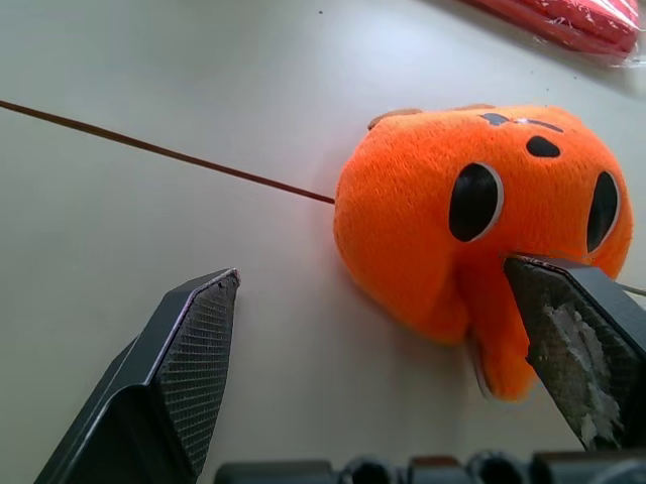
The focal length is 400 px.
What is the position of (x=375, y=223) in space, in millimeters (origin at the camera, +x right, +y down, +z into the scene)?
(15, -5, 106)

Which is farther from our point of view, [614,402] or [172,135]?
[172,135]

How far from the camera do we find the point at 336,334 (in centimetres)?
11.8

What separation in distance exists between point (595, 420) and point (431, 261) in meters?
0.049

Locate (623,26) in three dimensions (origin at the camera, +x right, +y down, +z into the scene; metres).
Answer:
(0.206, -0.146, 0.266)

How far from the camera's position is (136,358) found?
0.065m

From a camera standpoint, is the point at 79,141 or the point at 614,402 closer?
the point at 614,402

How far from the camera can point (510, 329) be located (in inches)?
4.21

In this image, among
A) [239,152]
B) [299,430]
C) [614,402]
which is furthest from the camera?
[239,152]

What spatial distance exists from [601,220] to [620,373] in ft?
0.183

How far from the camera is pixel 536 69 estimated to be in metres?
0.254

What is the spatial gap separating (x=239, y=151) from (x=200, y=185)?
2.0 centimetres

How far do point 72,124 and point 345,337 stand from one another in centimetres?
11.0

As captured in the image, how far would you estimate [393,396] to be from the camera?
0.374ft

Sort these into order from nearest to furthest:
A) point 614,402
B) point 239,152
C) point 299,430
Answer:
point 614,402 < point 299,430 < point 239,152

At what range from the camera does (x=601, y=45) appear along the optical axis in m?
0.274

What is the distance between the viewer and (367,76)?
0.638ft

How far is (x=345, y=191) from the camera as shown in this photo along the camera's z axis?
11.1cm

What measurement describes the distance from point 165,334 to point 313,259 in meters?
0.065

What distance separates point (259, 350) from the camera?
0.109 meters

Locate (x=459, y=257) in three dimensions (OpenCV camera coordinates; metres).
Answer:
(0.038, 0.004, 0.106)

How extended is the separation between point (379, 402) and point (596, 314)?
63 millimetres

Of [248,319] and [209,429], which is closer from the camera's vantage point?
[209,429]
